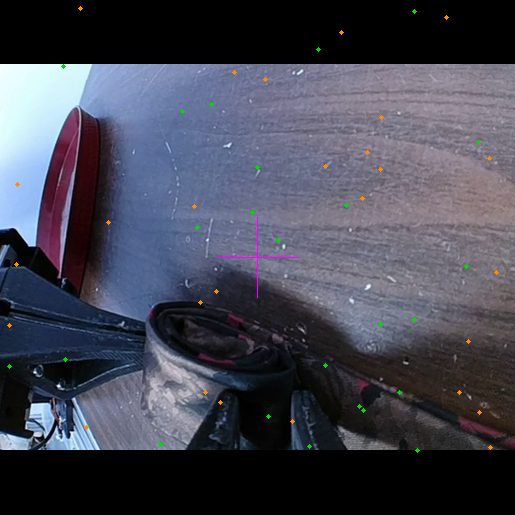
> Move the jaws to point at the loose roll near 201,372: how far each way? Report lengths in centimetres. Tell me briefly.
1.9 cm left and 1.5 cm up in the gripper's frame.
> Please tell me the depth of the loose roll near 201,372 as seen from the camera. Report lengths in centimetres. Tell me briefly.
Estimated at 8.7 cm.
